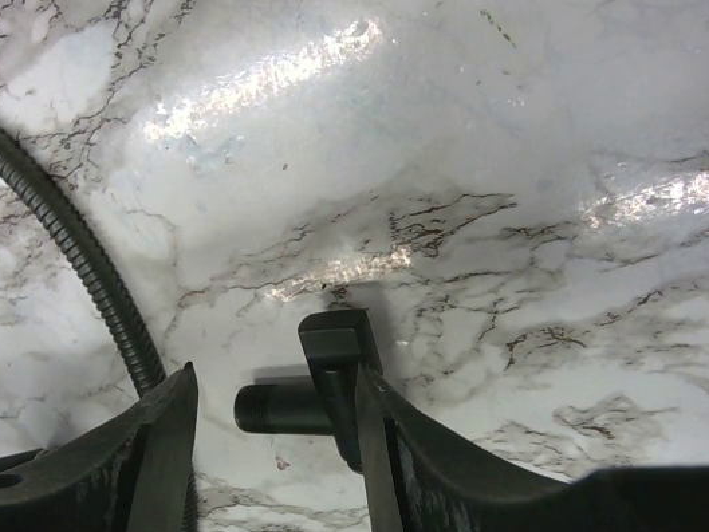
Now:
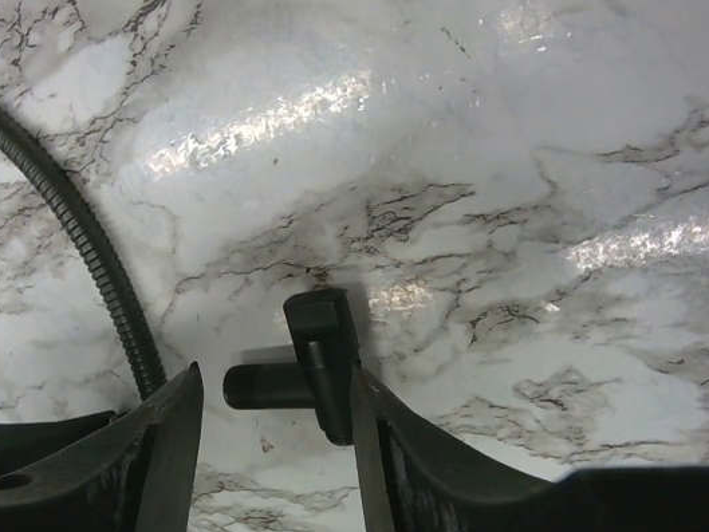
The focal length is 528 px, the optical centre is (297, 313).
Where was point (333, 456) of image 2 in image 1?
[352, 476]
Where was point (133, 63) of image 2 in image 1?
[118, 55]
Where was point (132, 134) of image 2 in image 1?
[121, 136]
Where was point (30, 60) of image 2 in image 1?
[2, 52]
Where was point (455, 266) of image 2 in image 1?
[491, 284]
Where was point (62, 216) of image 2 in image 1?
[50, 227]
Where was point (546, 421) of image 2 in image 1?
[589, 449]
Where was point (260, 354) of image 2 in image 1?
[273, 373]
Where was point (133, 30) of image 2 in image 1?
[115, 16]
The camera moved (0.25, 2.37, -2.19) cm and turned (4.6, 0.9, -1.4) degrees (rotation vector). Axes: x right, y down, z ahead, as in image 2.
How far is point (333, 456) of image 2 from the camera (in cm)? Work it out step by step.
In image 1: (352, 476)
Lens distortion: small
With the camera's turn undone = (352, 476) rotated by (-4.6, -0.9, 1.4) degrees = (340, 525)
Shift in y = 525 - 456 = 69 px
Pixels from centre = 525 - 313 = 212 px
Depth = (focal length * move down - pixels from centre * move ahead) / shift = (528 * 2.37 - 212 * (-2.19)) / 69 = (1251.36 - (-464.28)) / 69 = 1715.64 / 69 = 24.9 cm
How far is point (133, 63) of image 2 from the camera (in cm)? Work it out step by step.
In image 1: (118, 55)
Lens distortion: small
With the camera's turn undone = (118, 55) rotated by (-4.6, -0.9, 1.4) degrees = (121, 100)
Shift in y = 100 - 63 = 37 px
Pixels from centre = 100 - 313 = -213 px
Depth = (focal length * move down - pixels from centre * move ahead) / shift = (528 * 2.37 - (-213) * (-2.19)) / 37 = (1251.36 - 466.47) / 37 = 784.89 / 37 = 21.2 cm
